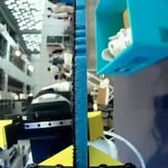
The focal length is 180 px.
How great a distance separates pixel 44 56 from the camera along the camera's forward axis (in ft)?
22.893

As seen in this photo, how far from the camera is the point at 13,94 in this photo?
7.591 m

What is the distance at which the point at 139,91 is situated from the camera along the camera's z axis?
66.9cm

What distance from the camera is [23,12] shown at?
22.639 ft

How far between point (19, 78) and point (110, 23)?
7.243m

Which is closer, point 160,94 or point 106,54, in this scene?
point 160,94

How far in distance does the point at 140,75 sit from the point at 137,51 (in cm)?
24.0

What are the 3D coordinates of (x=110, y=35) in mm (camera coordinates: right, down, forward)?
(118, -213, 784)

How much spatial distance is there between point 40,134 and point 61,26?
7.093m

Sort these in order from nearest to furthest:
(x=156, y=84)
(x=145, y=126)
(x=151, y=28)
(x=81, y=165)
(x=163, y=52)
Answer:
(x=81, y=165)
(x=151, y=28)
(x=163, y=52)
(x=156, y=84)
(x=145, y=126)

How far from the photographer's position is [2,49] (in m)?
7.230

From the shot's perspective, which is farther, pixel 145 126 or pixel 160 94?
pixel 145 126

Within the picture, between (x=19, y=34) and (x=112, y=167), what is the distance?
8.017 meters

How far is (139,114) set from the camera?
0.670m

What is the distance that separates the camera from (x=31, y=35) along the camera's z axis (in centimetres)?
721.5

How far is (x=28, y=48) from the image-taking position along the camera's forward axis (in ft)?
24.166

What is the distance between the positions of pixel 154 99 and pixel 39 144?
44.6 centimetres

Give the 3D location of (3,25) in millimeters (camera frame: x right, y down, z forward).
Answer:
(-3459, -2511, 7053)

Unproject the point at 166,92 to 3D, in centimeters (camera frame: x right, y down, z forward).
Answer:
(23.9, 2.5, 49.0)

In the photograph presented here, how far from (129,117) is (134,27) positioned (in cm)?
45.8

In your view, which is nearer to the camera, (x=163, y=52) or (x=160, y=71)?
(x=163, y=52)

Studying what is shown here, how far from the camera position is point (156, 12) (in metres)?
0.420

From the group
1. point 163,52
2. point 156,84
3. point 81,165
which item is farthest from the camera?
point 156,84
